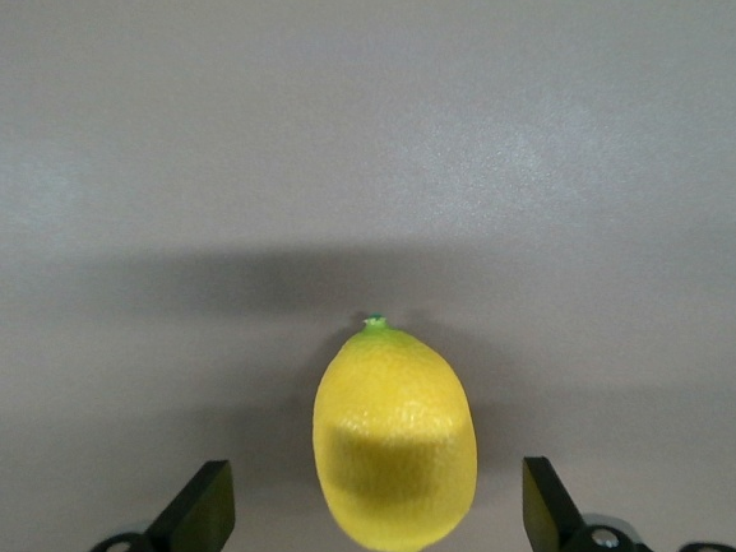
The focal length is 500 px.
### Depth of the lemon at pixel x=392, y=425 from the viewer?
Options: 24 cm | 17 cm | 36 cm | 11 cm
17 cm

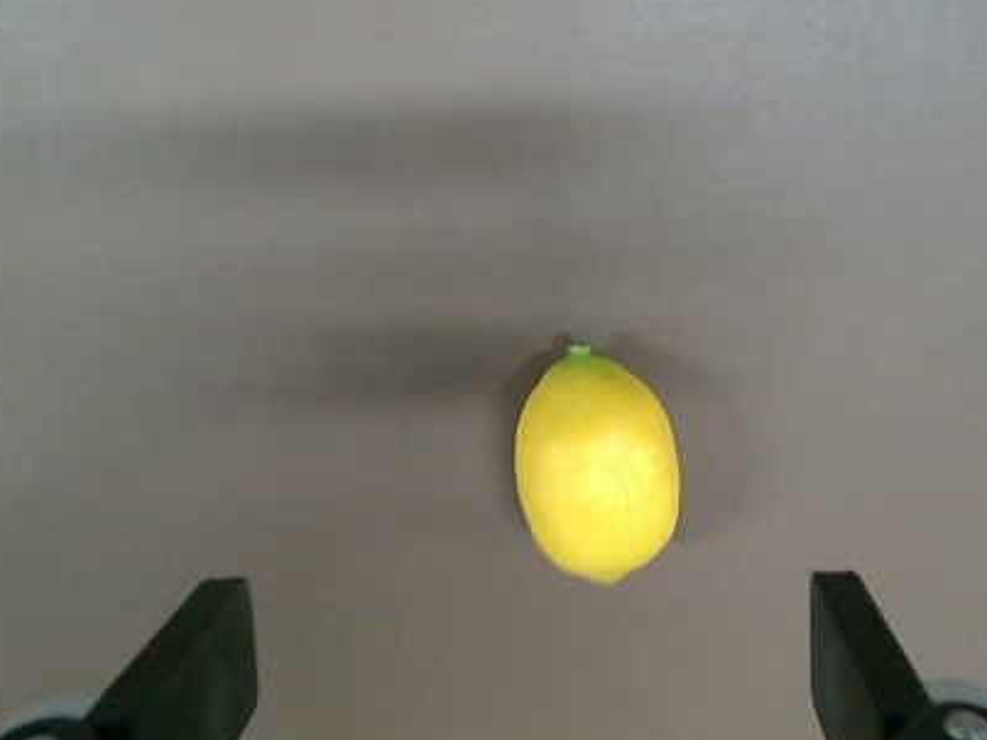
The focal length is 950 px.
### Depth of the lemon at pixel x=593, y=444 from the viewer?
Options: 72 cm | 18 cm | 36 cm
36 cm

